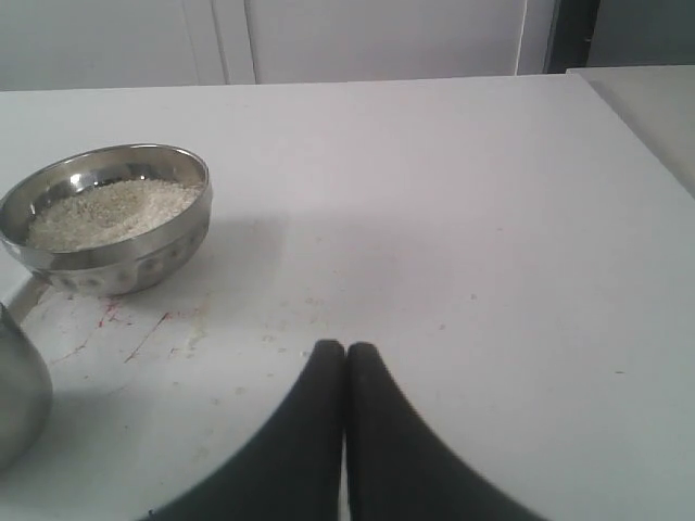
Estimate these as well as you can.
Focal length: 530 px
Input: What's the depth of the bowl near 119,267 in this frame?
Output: Close to 34.2 centimetres.
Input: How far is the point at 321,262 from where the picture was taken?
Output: I'd say 42.5 centimetres.
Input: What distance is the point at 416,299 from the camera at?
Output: 38.6 centimetres.
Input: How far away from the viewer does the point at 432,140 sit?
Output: Close to 59.5 centimetres.
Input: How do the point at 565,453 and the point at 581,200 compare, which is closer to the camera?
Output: Closer: the point at 565,453
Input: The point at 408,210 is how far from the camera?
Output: 48.1 centimetres from the camera.
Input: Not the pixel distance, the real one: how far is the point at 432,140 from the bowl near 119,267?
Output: I'd say 37.0 centimetres.
